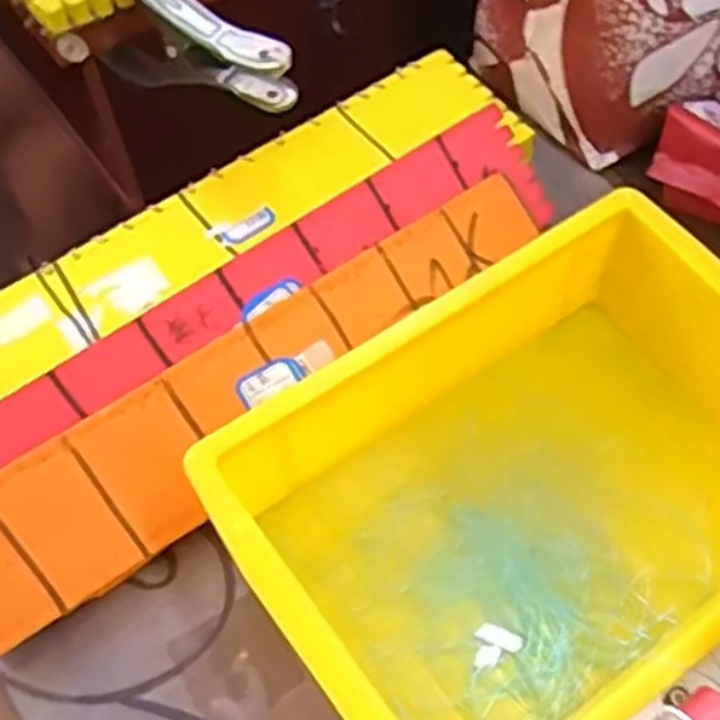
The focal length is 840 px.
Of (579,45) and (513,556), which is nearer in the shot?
(513,556)

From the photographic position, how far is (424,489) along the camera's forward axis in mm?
397

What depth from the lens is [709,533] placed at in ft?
1.256

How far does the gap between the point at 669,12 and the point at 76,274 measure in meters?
0.322

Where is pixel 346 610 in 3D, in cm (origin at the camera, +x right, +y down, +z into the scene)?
(-0.6, 11.2, 36.5)

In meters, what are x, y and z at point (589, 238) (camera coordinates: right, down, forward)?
(0.109, -0.056, 0.399)

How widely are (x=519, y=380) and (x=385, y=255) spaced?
0.092 meters

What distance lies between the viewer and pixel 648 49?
1.468 ft

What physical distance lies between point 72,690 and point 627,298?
12.59 inches

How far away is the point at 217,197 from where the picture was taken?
1.536 ft

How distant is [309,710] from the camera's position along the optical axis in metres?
0.346

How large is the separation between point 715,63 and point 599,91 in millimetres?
63

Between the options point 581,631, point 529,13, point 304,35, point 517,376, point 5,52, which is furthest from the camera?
point 5,52

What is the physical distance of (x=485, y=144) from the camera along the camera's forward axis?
18.35 inches

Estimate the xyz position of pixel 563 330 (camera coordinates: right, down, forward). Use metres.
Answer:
(0.107, -0.014, 0.438)

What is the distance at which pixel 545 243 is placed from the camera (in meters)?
0.388

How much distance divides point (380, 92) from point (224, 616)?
311 millimetres

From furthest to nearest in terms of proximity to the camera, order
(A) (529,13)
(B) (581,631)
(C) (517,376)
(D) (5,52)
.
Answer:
1. (D) (5,52)
2. (A) (529,13)
3. (C) (517,376)
4. (B) (581,631)

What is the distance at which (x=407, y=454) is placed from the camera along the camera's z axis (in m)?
0.404

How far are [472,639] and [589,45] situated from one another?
314mm

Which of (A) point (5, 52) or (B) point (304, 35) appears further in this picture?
(A) point (5, 52)

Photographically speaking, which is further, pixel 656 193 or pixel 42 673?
pixel 656 193

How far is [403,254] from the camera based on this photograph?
0.430m
